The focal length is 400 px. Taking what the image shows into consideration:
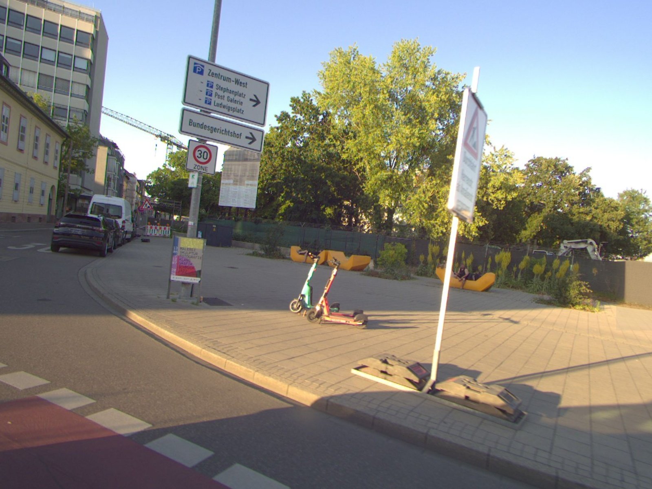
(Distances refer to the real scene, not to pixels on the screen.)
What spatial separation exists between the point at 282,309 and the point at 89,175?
203 feet

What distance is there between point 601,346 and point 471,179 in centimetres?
727

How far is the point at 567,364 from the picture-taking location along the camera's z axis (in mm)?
6708

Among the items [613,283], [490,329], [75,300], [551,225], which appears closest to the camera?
[75,300]

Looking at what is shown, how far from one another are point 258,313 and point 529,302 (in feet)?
44.6

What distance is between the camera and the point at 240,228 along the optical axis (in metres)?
37.5

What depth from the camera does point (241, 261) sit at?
71.4 ft

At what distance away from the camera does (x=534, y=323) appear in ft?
38.4

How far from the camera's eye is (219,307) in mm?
7930

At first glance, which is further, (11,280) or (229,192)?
(229,192)

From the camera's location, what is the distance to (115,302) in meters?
7.34

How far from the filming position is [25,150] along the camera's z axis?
1295 inches

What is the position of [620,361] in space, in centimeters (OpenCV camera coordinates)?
(569, 217, 751)

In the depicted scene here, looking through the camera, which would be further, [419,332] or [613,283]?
[613,283]

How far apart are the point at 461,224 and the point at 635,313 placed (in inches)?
872

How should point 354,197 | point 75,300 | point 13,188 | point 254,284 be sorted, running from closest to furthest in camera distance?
point 75,300 → point 254,284 → point 13,188 → point 354,197

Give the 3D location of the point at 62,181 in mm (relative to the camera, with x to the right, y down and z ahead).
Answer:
(-28515, -6576, 44859)

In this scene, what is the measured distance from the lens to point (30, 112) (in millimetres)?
33006

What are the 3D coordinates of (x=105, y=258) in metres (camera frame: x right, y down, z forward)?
(-8.08, 0.49, 15.07)

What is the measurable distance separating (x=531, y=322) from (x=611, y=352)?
3.35m

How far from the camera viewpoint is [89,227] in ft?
48.2

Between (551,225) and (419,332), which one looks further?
(551,225)

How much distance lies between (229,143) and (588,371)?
7.79 metres
